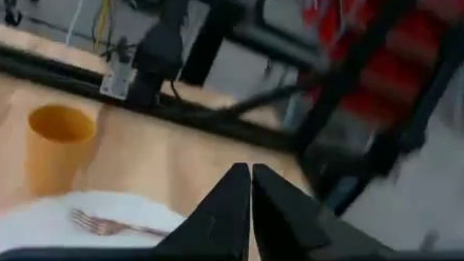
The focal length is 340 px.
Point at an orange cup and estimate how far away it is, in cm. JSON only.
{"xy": [62, 129], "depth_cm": 46.0}
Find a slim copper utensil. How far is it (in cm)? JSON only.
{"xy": [104, 226], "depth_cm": 43.5}
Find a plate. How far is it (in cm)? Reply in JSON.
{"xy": [37, 225], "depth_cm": 40.0}
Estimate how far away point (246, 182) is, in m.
0.089
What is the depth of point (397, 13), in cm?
60.4
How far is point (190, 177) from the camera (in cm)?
57.5
